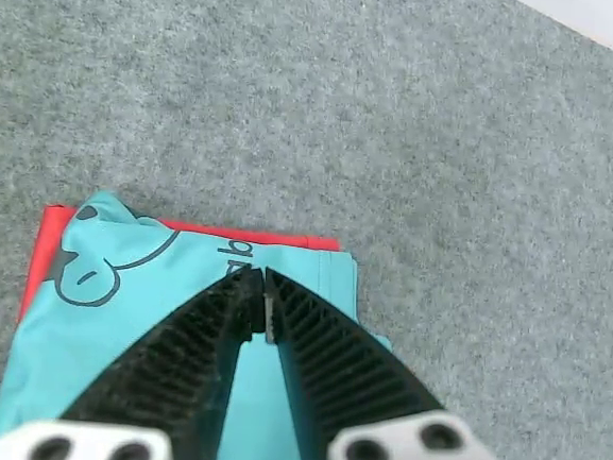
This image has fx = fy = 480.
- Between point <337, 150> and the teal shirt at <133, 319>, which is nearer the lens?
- The teal shirt at <133, 319>.
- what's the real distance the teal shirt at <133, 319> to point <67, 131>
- Around 4.2 in.
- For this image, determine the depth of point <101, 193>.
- Around 9.6 in.
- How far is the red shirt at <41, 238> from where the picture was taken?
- Around 9.3 in.
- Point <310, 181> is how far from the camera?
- Around 11.8 in.
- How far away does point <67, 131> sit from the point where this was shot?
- Around 9.9 in.
